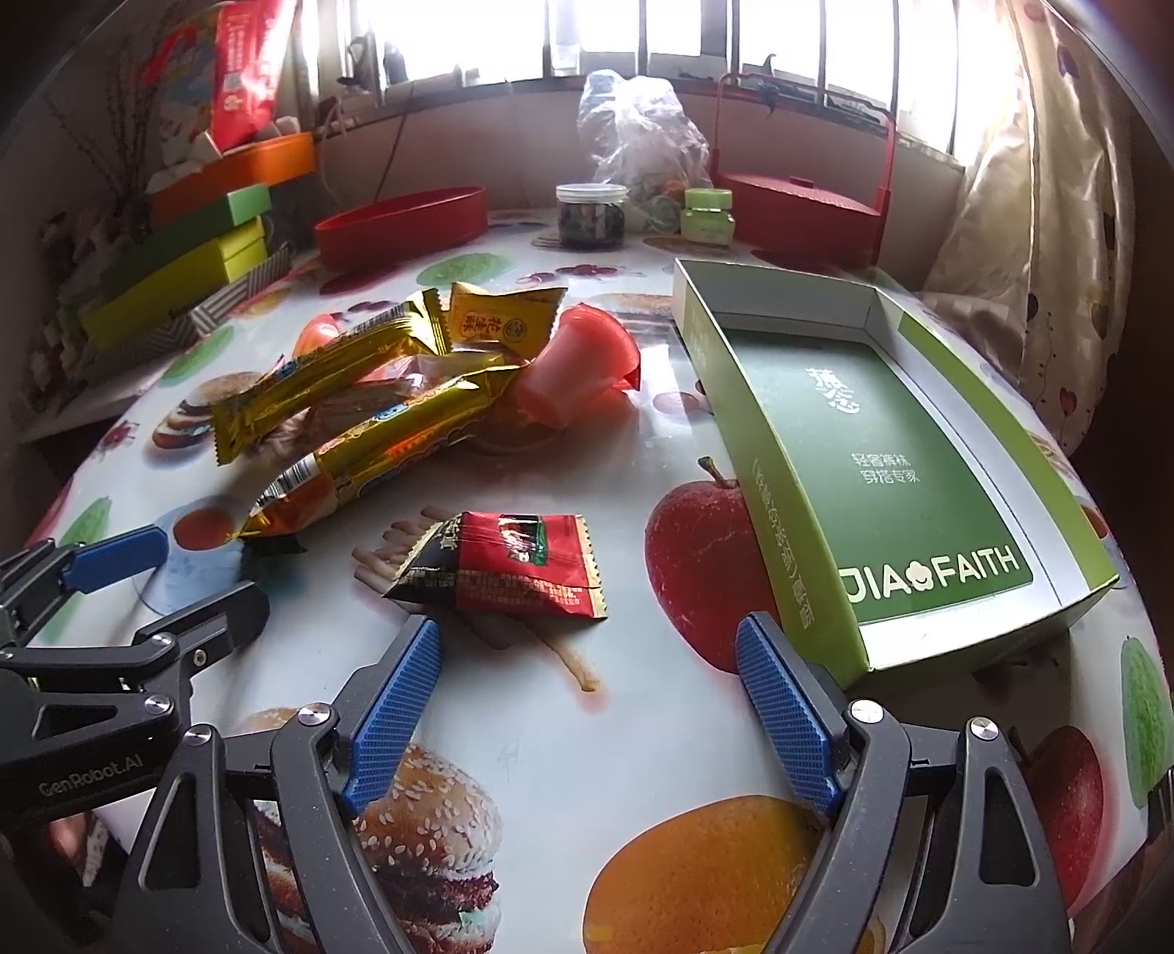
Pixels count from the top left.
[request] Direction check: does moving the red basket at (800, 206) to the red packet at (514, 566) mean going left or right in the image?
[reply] Left
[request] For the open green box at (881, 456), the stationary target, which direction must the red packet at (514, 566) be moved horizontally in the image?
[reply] Right
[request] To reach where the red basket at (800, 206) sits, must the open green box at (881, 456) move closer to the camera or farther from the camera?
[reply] Farther
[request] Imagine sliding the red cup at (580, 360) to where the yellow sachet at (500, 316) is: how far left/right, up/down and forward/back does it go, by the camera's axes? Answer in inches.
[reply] Left 1.5 in, up 1.2 in, forward 1.0 in
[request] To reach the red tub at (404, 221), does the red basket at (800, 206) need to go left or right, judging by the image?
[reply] Left
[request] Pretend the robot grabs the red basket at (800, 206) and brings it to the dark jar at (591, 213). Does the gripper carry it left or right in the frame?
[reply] Left
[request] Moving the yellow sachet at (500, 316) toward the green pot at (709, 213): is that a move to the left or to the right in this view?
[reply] Right
